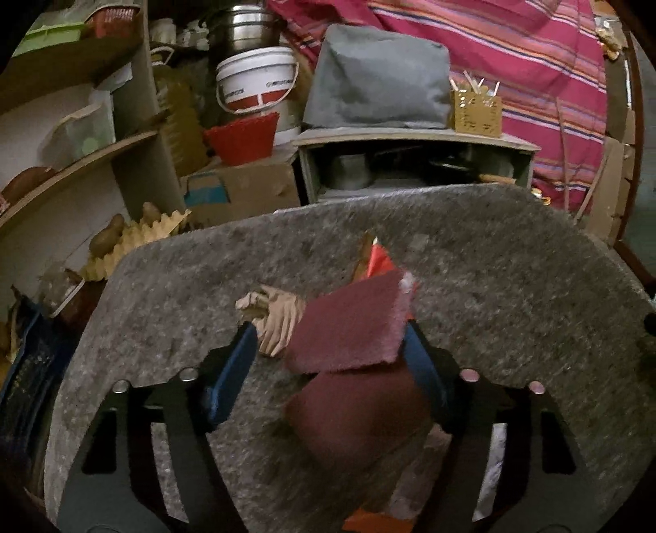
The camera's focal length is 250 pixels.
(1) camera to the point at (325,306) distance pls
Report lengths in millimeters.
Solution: Close to 149 millimeters.
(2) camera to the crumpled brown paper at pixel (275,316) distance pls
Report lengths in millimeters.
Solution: Close to 168 millimeters.
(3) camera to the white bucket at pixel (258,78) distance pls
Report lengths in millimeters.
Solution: Close to 664 millimeters.
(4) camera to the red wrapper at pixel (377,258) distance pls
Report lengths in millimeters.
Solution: Close to 164 millimeters.
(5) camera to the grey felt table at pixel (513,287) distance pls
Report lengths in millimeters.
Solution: Close to 193 millimeters.
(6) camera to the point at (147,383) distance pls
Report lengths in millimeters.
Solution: Close to 157 millimeters.
